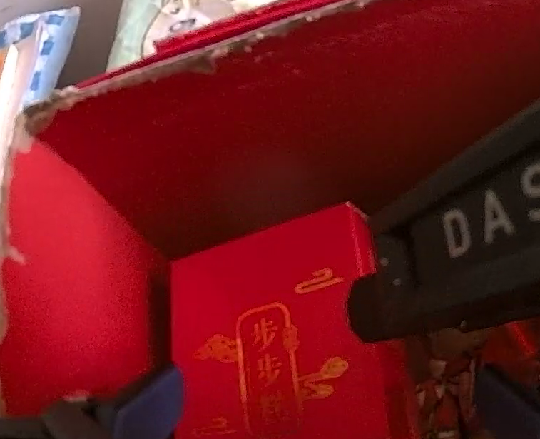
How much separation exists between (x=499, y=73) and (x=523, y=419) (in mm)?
123

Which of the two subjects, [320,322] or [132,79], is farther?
[320,322]

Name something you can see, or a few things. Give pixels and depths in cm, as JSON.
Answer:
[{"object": "small red carton", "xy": [283, 375], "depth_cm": 17.4}, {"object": "big red box", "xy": [76, 268], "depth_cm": 16.9}]

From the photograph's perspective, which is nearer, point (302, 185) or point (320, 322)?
point (320, 322)

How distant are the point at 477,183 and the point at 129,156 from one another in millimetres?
147

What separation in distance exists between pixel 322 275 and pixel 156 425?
0.275 feet

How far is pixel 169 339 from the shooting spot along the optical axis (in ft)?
0.725

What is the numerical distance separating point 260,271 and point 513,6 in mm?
127

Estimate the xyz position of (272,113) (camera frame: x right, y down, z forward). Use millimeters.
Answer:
(0, -36, 178)

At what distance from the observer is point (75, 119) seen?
0.163 metres

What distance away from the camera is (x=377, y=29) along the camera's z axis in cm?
15.1

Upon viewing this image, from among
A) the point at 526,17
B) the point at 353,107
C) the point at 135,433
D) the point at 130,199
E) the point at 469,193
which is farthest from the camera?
the point at 130,199

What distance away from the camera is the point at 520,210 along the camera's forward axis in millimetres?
52

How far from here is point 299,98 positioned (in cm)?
17.2

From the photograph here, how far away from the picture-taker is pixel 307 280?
0.184m

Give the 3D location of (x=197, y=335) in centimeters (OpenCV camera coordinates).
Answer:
(-2.8, 4.3, 19.6)

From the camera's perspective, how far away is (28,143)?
0.160 meters

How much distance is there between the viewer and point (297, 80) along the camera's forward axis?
0.166m
